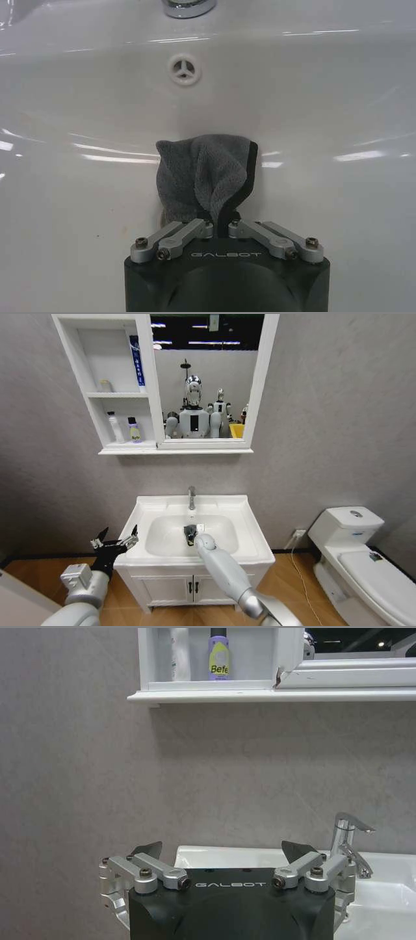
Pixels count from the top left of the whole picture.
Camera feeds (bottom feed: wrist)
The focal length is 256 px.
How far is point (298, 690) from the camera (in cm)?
49.0
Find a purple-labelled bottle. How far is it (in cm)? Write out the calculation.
Position in the image: (219, 655)
Endpoints: (208, 653), (229, 654)
Size in the image = √((229 − 208)² + (654 − 653)²) = 21 px
Physical size ≈ 4.4 cm
Distance = focal length × physical size / size in the image = 256 × 4.4 / 21 = 53.6 cm
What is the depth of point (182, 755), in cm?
65.1
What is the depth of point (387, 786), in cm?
61.7
